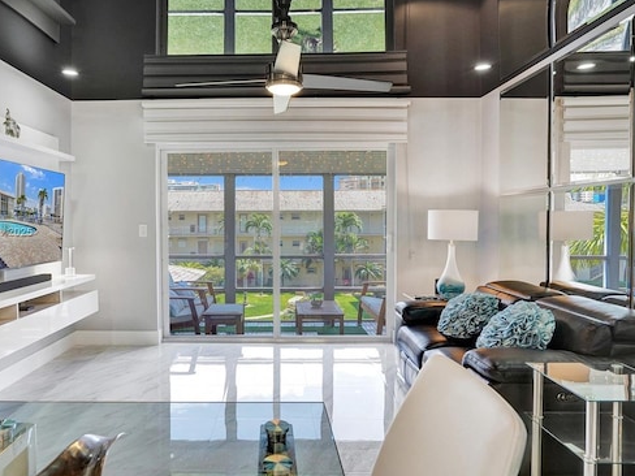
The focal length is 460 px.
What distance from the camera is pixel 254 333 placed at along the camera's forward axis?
4900 millimetres

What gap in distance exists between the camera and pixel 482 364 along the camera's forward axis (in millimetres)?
2315

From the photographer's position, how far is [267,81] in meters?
2.65

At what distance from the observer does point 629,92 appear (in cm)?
275

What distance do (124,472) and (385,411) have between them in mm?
1948

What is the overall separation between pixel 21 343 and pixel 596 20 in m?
4.36

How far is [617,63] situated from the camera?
9.36 ft

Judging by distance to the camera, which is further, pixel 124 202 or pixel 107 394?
pixel 124 202

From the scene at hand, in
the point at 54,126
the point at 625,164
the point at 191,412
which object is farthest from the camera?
the point at 54,126

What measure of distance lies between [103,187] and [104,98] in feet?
2.99

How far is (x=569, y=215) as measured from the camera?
3.49 meters

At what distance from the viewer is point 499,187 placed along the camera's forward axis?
450cm

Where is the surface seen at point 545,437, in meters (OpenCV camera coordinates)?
(1.08, 0.95, 2.31)

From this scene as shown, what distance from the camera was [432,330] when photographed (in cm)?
343

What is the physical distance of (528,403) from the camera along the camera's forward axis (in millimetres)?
2266

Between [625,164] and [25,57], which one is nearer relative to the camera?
[625,164]

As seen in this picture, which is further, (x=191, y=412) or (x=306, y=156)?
(x=306, y=156)

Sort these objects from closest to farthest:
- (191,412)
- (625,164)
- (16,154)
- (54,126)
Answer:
(191,412)
(625,164)
(16,154)
(54,126)

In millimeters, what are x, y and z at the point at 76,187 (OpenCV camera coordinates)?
(-2461, -511, 4536)

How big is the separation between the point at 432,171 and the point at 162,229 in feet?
9.44

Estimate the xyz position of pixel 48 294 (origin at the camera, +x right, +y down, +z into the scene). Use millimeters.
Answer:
(-2261, 476, 3736)

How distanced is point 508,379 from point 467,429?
4.63 ft

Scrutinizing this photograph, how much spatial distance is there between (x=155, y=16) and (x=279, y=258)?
2770 mm
